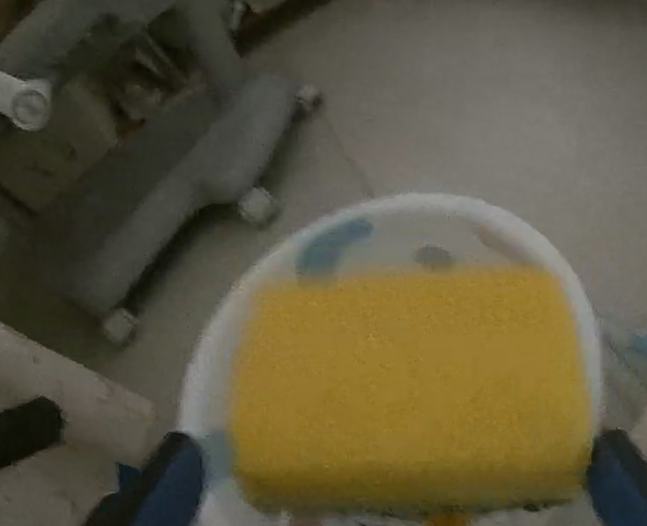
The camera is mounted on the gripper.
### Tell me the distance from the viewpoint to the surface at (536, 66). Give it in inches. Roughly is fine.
About 31 inches

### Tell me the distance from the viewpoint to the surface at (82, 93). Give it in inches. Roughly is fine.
About 54 inches

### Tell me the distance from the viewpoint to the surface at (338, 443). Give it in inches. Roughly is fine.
About 4 inches

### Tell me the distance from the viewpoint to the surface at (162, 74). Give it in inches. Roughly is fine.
About 57 inches

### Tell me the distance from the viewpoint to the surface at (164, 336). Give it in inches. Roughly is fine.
About 33 inches

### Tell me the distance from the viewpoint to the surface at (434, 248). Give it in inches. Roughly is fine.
About 11 inches

